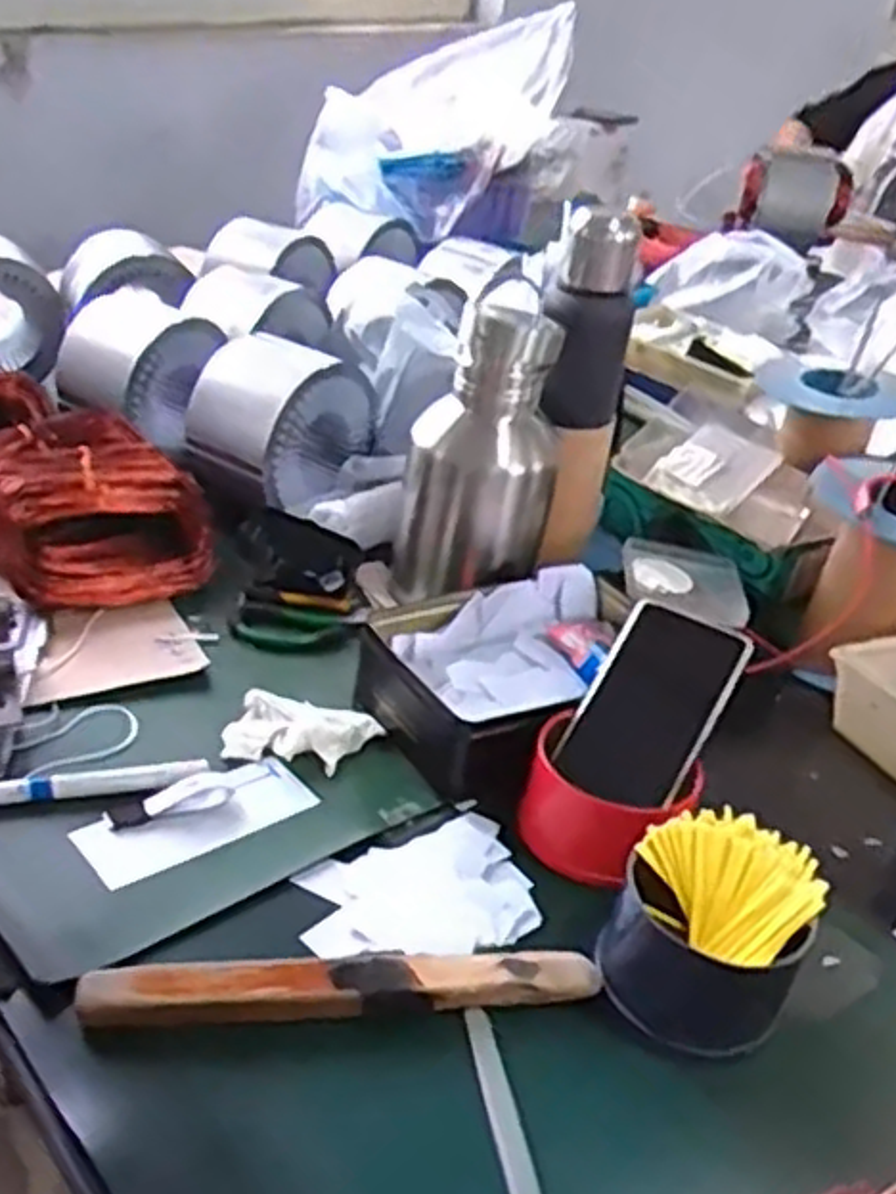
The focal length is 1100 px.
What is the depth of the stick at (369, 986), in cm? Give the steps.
Edges: (76, 999), (600, 976)
True size ≈ 27.9 cm
Size in the image = sqrt((600 - 76)^2 + (999 - 976)^2) = 525 px
Distance = focal length * true size / size in the image = 1100 * 27.9 / 525 = 58.5 cm
